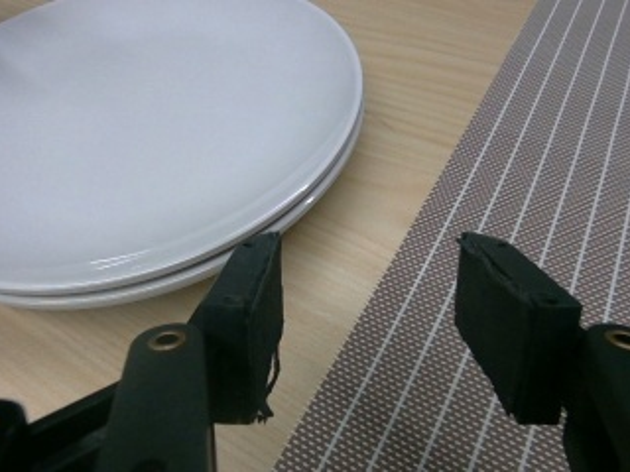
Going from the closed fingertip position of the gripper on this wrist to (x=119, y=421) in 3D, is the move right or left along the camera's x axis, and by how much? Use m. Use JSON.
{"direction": "left", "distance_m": 0.037}

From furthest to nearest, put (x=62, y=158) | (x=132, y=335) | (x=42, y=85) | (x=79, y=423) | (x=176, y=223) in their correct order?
(x=42, y=85) → (x=62, y=158) → (x=176, y=223) → (x=132, y=335) → (x=79, y=423)

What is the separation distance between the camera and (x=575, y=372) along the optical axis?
66 millimetres

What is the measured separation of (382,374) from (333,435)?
0.025 m

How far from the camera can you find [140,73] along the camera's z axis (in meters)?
0.239

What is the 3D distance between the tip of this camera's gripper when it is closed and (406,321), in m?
0.048

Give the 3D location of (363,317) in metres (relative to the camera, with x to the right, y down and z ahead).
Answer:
(0.017, 0.029, 0.152)

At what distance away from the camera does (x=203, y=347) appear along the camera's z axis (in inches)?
2.57

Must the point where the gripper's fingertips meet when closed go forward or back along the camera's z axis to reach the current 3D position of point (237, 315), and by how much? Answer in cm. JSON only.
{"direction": "back", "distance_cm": 4.2}

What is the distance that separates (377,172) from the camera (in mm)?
193

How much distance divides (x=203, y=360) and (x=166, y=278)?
0.084 metres

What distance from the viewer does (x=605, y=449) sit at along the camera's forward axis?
59mm

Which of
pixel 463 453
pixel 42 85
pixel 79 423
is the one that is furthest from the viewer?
pixel 42 85

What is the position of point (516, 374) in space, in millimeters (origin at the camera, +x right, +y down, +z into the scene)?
(34, 23, 70)

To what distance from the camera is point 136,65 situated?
243mm

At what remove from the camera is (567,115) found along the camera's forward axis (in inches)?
8.13

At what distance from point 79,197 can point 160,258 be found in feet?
0.265

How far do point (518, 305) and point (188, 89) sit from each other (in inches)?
8.29

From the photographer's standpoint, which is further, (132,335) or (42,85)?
(42,85)

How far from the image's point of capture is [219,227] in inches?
5.65

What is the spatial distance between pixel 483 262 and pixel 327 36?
0.174 metres

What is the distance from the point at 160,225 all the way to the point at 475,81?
0.176 meters

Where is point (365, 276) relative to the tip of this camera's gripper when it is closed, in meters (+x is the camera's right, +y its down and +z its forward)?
(0.005, 0.009, 0.050)

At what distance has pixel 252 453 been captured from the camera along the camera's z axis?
0.130 metres

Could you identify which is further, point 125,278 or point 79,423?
point 125,278

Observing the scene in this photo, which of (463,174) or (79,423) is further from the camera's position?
(463,174)

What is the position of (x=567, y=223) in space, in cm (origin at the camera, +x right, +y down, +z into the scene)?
(10.3, -0.5, 16.9)
